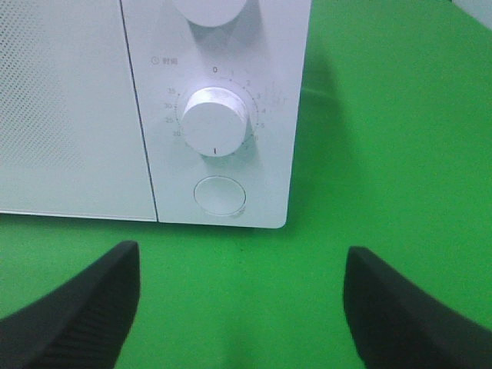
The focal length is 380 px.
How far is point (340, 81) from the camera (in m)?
0.508
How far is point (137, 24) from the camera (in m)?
0.194
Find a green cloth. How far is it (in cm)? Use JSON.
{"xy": [392, 176], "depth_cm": 35.0}
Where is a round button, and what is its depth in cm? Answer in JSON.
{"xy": [221, 196], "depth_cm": 25.7}
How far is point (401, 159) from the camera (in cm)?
37.2
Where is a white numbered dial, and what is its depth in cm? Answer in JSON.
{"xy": [216, 115], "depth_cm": 20.4}
